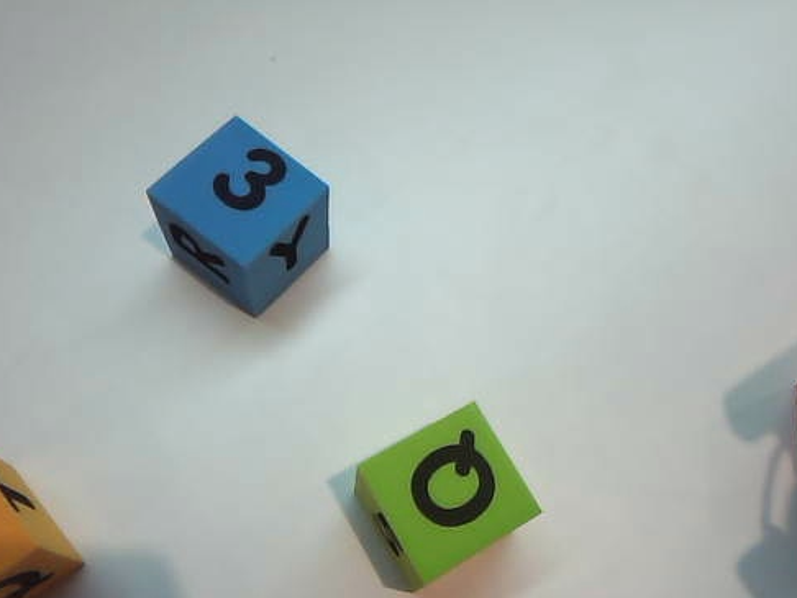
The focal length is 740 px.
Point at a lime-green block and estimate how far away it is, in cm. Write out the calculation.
Location: (443, 492)
Edges: (408, 436), (478, 551)
Span in pixels = sqrt((478 - 408)**2 + (551 - 436)**2) = 135 px
Real span ~ 4.9 cm
Distance = focal length * real span / span in pixels = 740 * 4.9 / 135 = 26.9 cm
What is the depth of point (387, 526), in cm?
27.3
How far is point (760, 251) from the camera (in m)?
0.393
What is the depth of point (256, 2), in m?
0.392
